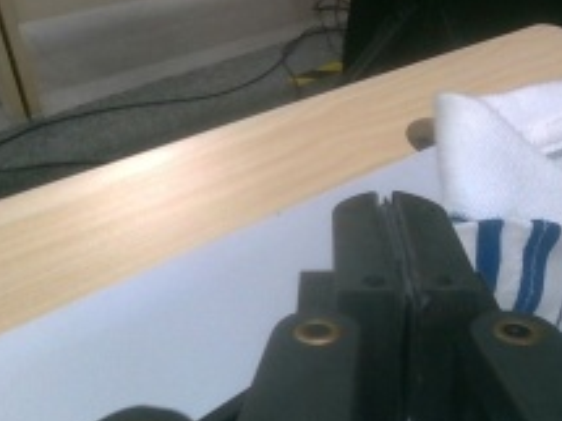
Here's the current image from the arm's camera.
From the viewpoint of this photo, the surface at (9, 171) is 49.5 in away.
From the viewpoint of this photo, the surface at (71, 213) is 12.5 in away.
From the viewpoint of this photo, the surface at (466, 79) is 17.5 in away.
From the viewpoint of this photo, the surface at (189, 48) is 65.4 in away.
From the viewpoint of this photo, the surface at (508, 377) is 2.4 in away.
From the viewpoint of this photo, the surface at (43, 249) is 11.7 in away.
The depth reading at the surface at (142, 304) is 9.9 in.
